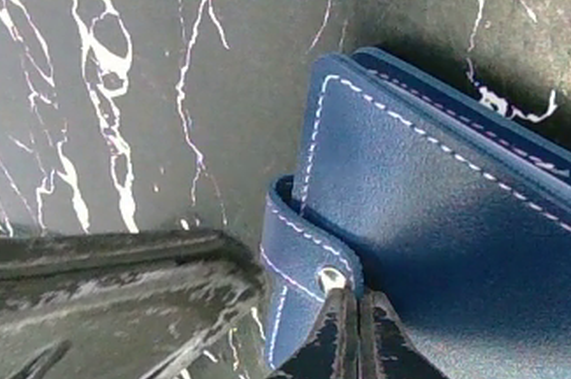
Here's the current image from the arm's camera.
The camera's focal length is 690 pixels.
[INFO] camera depth of the metal snap seen at (x=329, y=278): 15.1cm
[INFO] sideways offset of the metal snap seen at (x=329, y=278) from fingertips: 0.7cm to the left
